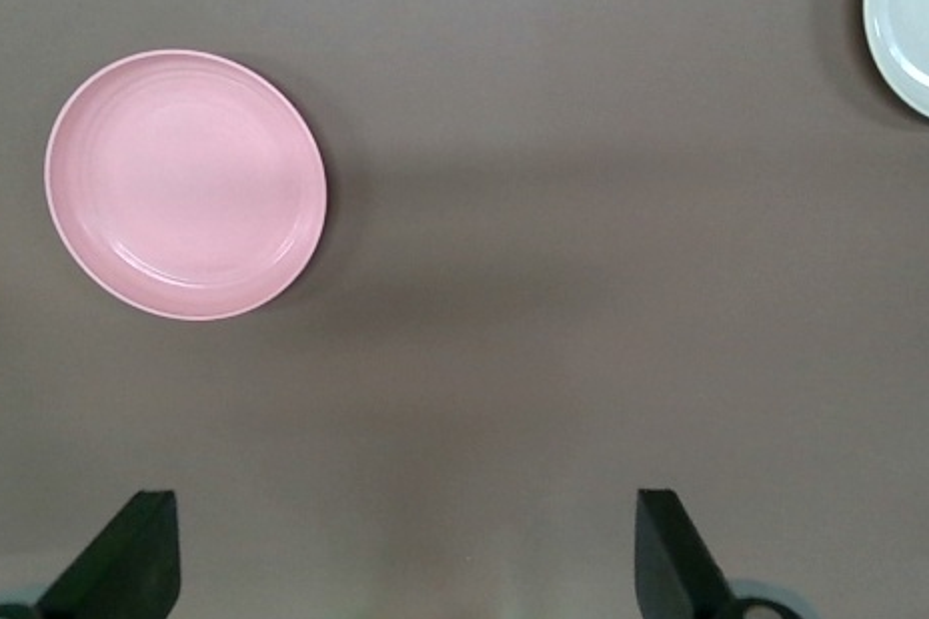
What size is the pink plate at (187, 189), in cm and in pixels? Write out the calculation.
Real size ≈ 19.6 cm
Edge pixels: (47, 185), (325, 185)
Apparent size = 325 - 47 = 278 px
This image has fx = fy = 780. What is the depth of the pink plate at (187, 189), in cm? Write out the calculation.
Depth = focal length * real size / apparent size = 780 * 19.6 / 278 = 55.0 cm
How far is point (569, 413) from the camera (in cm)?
63.0
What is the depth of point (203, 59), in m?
0.527
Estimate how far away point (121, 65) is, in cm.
52.4
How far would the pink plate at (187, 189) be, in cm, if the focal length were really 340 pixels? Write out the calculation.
Depth = focal length * real size / apparent size = 340 * 19.6 / 278 = 24.0 cm
